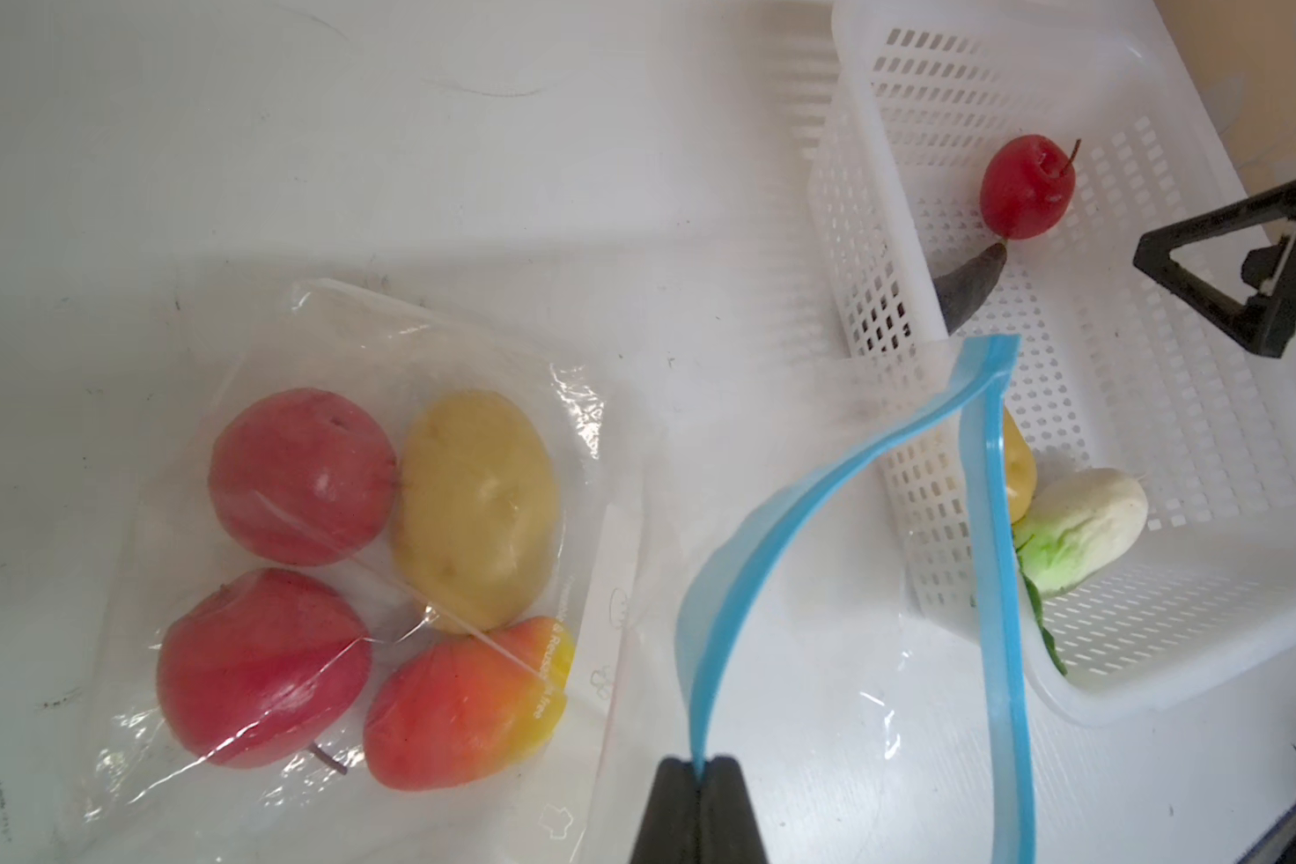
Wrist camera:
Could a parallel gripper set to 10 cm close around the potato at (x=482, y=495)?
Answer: Yes
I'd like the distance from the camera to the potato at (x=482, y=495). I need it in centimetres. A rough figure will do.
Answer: About 23 cm
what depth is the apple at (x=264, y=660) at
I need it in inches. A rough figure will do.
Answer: About 7 in
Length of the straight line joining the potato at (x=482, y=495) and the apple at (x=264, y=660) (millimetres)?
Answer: About 82 mm
